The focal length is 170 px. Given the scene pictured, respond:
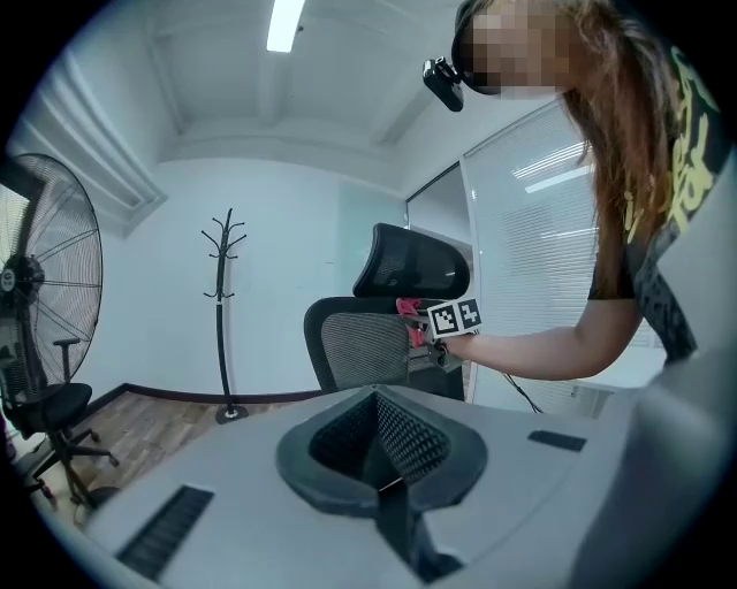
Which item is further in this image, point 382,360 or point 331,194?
point 331,194

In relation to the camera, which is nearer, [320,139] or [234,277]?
[234,277]

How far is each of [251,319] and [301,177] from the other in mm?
1521

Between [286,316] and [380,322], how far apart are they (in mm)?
1291

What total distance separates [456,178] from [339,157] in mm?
1403

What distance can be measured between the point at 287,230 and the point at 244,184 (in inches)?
27.49

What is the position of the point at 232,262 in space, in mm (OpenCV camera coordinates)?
(-1218, -282, 1294)

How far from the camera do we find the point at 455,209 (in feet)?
4.872

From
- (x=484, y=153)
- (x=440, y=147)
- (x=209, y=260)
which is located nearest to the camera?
(x=484, y=153)

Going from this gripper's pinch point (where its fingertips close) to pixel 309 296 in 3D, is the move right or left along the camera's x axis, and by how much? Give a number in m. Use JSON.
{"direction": "left", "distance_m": 0.568}

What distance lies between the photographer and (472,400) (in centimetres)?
114.9

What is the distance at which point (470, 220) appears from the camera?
1.233m

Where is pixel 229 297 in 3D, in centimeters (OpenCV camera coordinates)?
(-121.9, 2.6, 127.8)

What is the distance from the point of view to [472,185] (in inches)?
47.00

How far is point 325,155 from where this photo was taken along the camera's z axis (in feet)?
5.647

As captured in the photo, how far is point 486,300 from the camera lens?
113.7cm

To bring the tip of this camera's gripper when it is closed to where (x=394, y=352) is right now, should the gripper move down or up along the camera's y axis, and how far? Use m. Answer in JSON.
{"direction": "down", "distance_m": 0.109}

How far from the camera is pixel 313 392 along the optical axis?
1546mm

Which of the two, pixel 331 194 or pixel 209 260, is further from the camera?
pixel 331 194

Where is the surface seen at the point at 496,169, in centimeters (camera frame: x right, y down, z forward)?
(98.1, -96.3, 97.8)

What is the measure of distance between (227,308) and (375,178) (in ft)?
7.178

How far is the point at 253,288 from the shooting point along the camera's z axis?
137.2 centimetres

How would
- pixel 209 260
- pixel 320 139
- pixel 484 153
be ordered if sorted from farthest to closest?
pixel 320 139, pixel 209 260, pixel 484 153

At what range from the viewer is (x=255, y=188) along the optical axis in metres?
1.380

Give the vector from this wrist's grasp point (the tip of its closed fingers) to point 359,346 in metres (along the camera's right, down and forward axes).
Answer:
(-0.031, 0.078, 0.311)

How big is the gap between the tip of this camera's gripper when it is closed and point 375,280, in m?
0.272

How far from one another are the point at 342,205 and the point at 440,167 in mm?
1113
